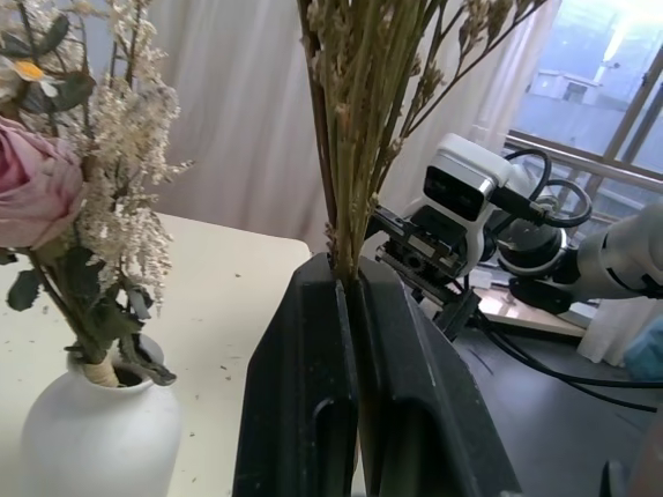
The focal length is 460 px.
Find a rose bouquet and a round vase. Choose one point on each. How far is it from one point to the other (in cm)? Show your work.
Rose bouquet: at (45, 146), depth ≈ 15.4 cm
Round vase: at (99, 446), depth ≈ 21.6 cm
Offset across the image ≈ 13.2 cm
Depth offset = 21.6 − 15.4 = 6.2 cm
Distance = √(offset across the image² + depth offset²) = √(13.2² + 6.2²) = 14.6 cm
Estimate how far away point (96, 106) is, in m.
0.17
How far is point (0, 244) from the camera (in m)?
0.16
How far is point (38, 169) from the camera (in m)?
0.15
